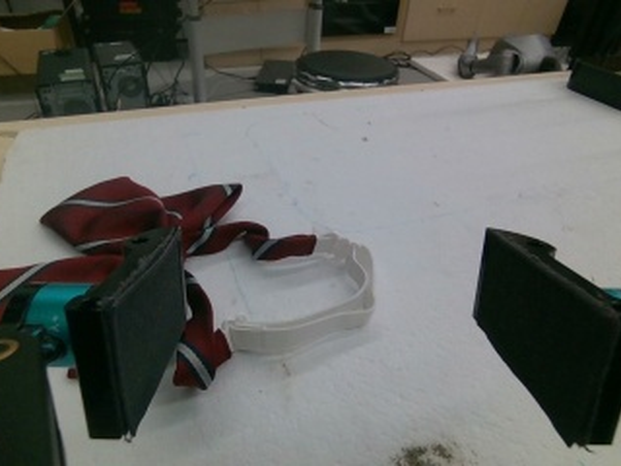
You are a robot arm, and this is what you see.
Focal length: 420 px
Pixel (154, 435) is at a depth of 15 cm.
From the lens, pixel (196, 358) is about 16 cm away.
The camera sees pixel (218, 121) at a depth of 37 cm.
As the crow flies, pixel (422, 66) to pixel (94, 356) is 287 cm.
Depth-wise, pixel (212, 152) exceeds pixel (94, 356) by 26 cm.
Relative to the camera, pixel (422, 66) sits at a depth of 264 cm.
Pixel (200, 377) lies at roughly 16 cm from the camera.
